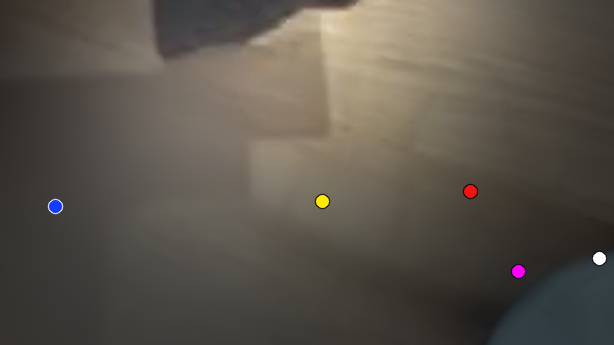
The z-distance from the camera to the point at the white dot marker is 162 mm.
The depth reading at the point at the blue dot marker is 178 mm.
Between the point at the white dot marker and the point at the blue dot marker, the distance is 114 mm.
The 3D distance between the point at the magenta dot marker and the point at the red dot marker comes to 20 mm.
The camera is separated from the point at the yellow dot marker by 180 mm.
